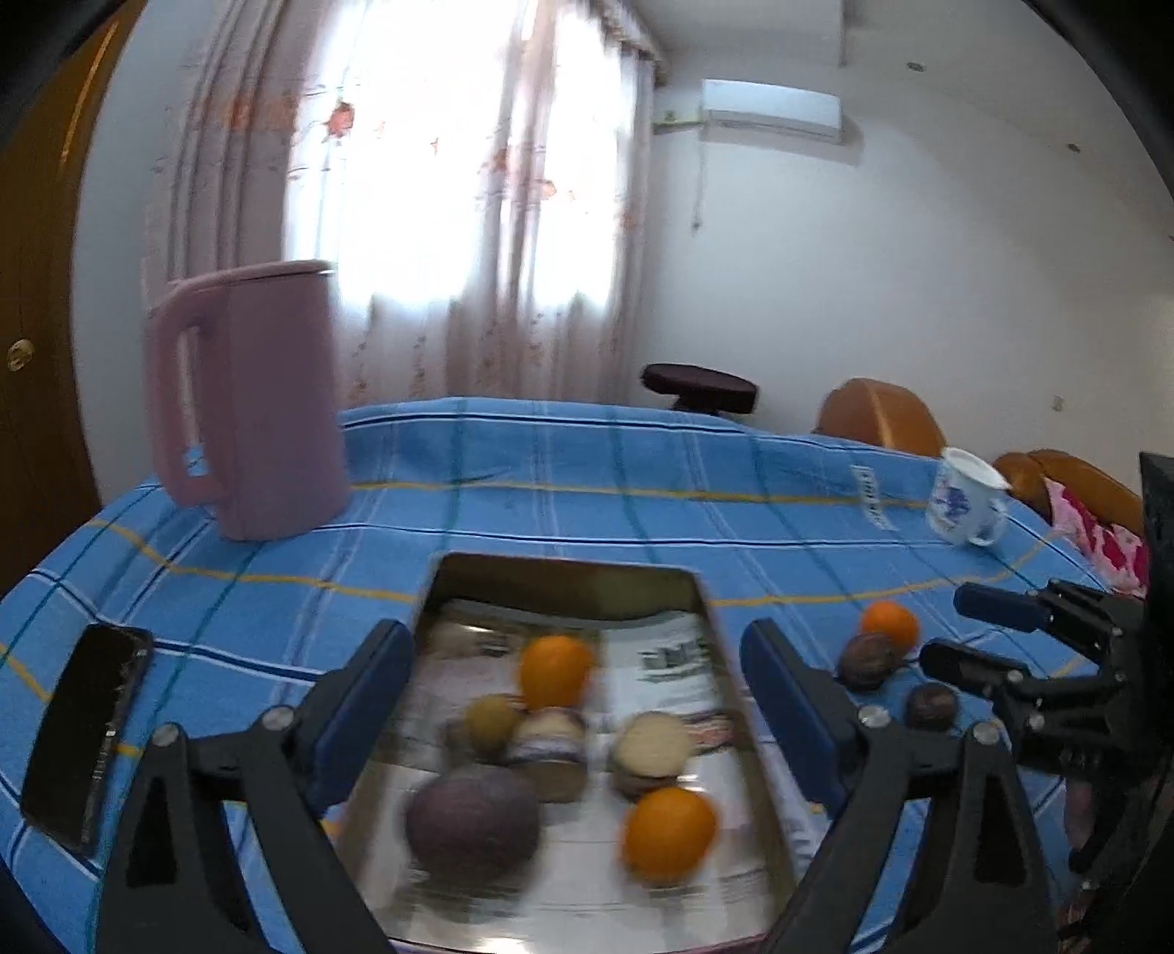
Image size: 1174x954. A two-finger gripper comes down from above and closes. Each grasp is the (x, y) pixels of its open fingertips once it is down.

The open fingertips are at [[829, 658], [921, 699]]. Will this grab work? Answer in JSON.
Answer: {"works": false, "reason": "blocked"}

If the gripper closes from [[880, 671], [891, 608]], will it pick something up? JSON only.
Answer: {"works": false, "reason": "finger_hits_object"}

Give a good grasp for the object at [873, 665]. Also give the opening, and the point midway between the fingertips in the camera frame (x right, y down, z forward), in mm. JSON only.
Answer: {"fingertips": [[839, 619], [916, 674]], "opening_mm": 72, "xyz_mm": [203, 96, 238]}

